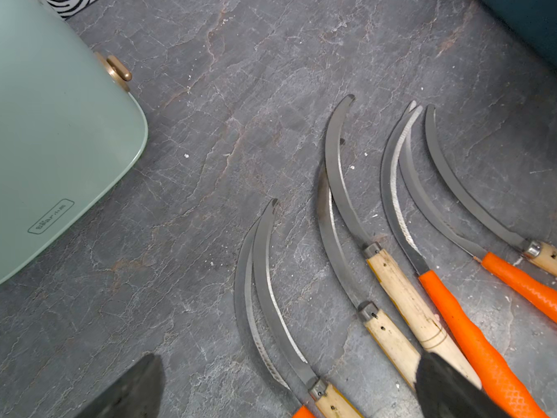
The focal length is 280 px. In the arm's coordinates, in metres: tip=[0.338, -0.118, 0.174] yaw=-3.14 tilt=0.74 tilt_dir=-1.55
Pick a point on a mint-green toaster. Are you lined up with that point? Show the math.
Mint-green toaster: at (21, 130)
Where the gripper would land, going straight down: (292, 315)
Offset right in the picture ≈ -0.176 m
Offset up in the picture ≈ 0.116 m
Picture right, in the arm's axes = (cos(yaw), sin(yaw)) = (cos(-3.14), sin(-3.14)) = (-1.000, -0.002)
Picture up, in the arm's axes = (-sin(yaw), cos(yaw)) = (0.002, -1.000)
Move = offset right × picture right + offset up × picture up = -0.176 × (-1.000, -0.002) + 0.116 × (0.002, -1.000) = (0.176, -0.116) m
Goal = tip + move = (0.338, -0.118) + (0.176, -0.116) = (0.514, -0.234) m
Distance to move = √(0.176² + (-0.116)²) = 0.211 m
Lined up (within 0.02 m)? 0.211 ≥ 0.02, so no
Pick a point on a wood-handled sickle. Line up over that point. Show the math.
Wood-handled sickle: at (551, 259)
Where the gripper would land, going straight down: (292, 315)
Offset right in the picture ≈ 0.233 m
Offset up in the picture ≈ 0.046 m
Picture right, in the arm's axes = (cos(yaw), sin(yaw)) = (cos(-3.14), sin(-3.14)) = (-1.000, -0.002)
Picture up, in the arm's axes = (-sin(yaw), cos(yaw)) = (0.002, -1.000)
Move = offset right × picture right + offset up × picture up = 0.233 × (-1.000, -0.002) + 0.046 × (0.002, -1.000) = (-0.233, -0.046) m
Goal = tip + move = (0.338, -0.118) + (-0.233, -0.046) = (0.105, -0.164) m
Distance to move = √((-0.233)² + (-0.046)²) = 0.237 m
Lined up to begin with (within 0.02 m)? 0.237 ≥ 0.02, so no
